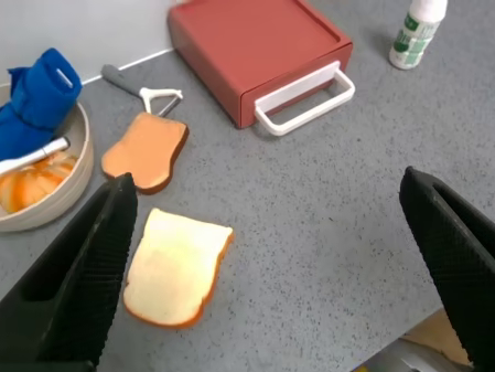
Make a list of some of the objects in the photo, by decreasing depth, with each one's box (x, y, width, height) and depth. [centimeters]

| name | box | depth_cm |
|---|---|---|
| gray vegetable peeler | [101, 64, 82, 53] | 57.3 |
| white bottle | [389, 0, 59, 70] | 51.6 |
| red drawer box | [169, 0, 185, 135] | 50.8 |
| brown toast slice | [101, 113, 88, 81] | 49.0 |
| white bread slice | [123, 209, 111, 119] | 41.5 |

